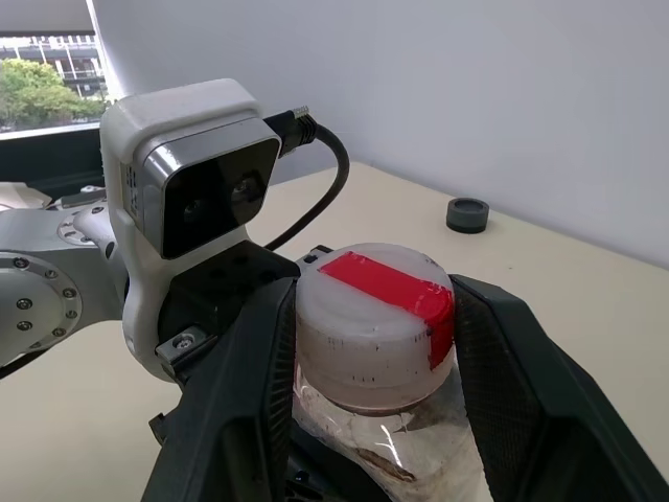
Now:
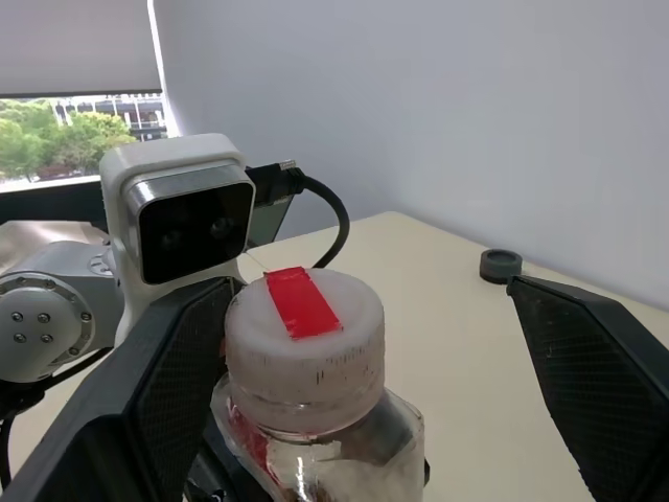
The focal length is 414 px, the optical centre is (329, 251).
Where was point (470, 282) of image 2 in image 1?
[439, 233]
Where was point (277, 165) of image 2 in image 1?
moved
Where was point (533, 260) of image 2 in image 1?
[498, 208]
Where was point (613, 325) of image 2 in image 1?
on the gripper
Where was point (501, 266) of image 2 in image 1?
[468, 215]
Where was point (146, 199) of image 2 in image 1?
moved
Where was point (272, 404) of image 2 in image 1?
moved
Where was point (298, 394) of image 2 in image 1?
moved
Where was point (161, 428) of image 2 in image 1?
on the gripper
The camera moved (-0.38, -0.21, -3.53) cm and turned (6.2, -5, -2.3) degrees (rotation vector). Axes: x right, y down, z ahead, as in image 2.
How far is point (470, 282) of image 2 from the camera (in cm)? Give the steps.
Same point in image 1: (439, 233)
Lens distortion: small
With the camera's turn undone = (439, 233) rotated by (-6.2, 5, 2.3) degrees = (479, 283)
Disparity in x = 479 - 470 = 9 px, too small to triangulate
Depth by eye ~ 59.1 cm
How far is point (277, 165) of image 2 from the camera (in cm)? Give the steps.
Same point in image 1: it moved, so can't triangulate
Depth by eye ~ 16.0 cm
